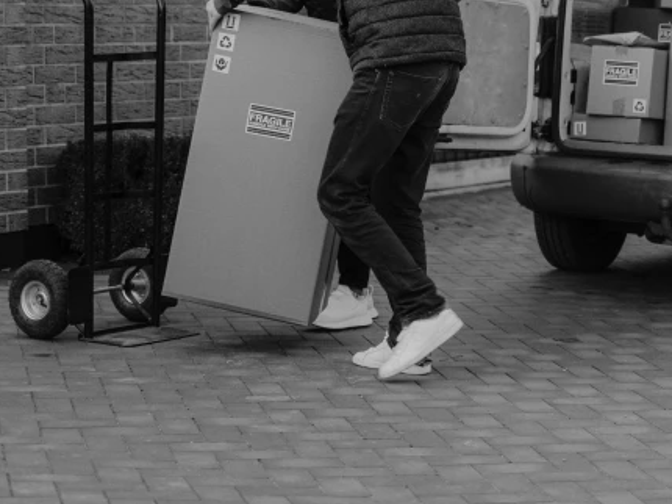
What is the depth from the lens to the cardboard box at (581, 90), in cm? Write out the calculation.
Edges: (581, 61), (578, 113)
Real size across the view ≈ 23.9 cm
Size in pixels = √((581 - 578)² + (113 - 61)²) = 52 px
Focal length ≈ 1740 px
Distance from the camera = focal length · real size / size in pixels = 1740 · 23.9 / 52 = 799.7 cm
